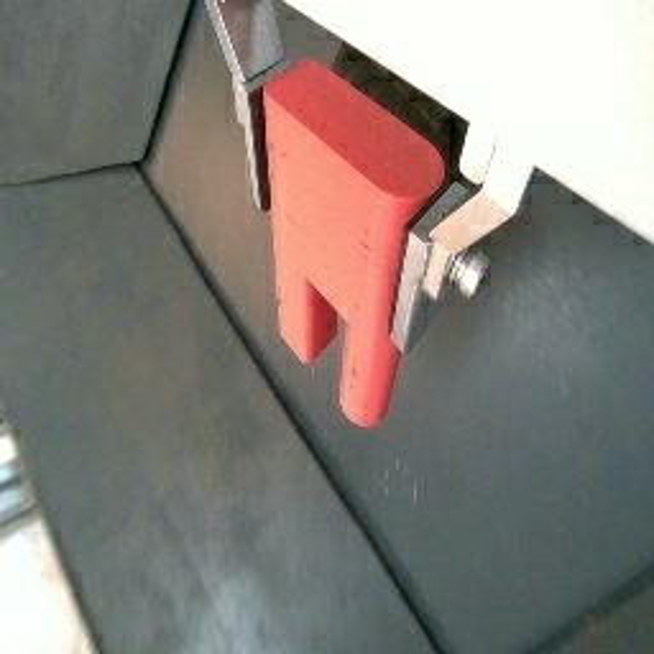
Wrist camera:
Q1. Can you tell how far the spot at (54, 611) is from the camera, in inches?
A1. about 15.1 in

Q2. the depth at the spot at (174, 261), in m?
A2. about 0.416 m

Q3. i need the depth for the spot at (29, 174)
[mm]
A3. about 448 mm

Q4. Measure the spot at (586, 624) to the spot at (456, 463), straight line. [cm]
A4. about 10.3 cm

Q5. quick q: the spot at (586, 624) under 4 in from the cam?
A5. no

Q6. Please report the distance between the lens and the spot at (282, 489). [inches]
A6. about 13.5 in

